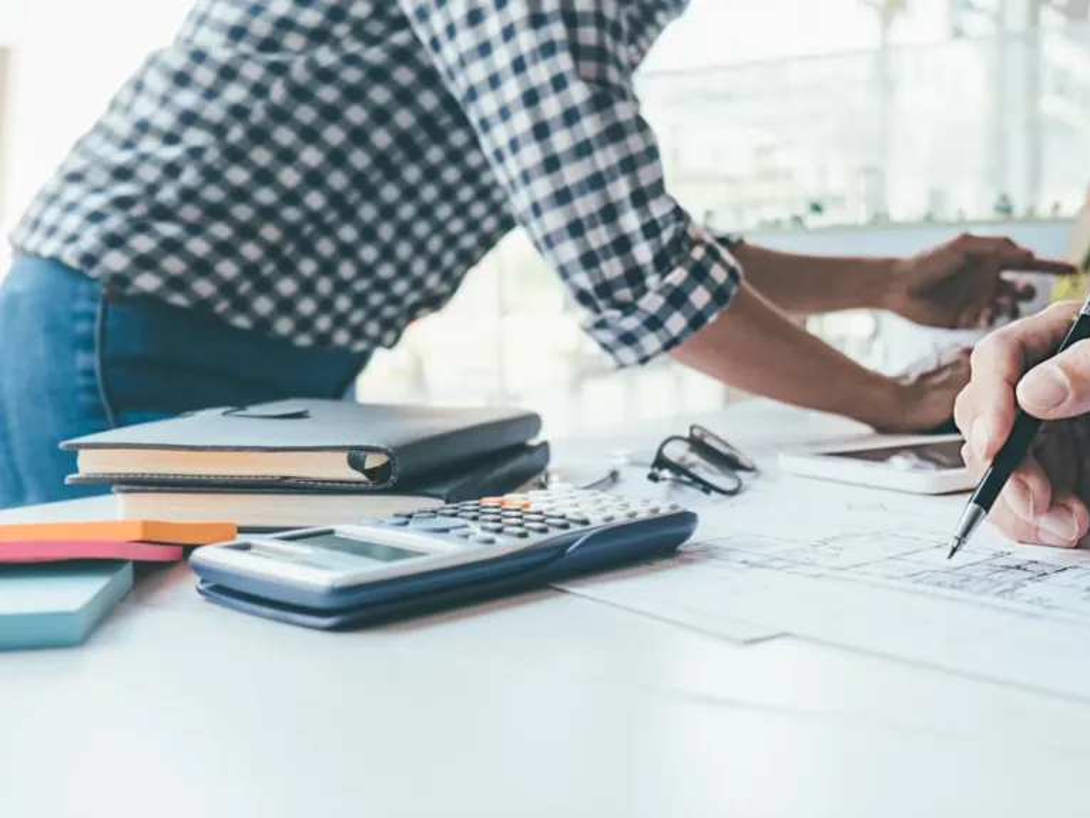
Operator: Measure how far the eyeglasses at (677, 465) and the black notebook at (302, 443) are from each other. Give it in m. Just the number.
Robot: 0.224
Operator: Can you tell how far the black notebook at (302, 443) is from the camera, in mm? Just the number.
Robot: 662
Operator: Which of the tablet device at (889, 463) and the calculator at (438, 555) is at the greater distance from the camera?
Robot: tablet device
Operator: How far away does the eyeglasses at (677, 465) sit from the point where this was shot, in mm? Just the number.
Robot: 821
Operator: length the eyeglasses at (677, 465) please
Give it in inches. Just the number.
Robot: 4.9
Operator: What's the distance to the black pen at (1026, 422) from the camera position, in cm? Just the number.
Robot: 61.4
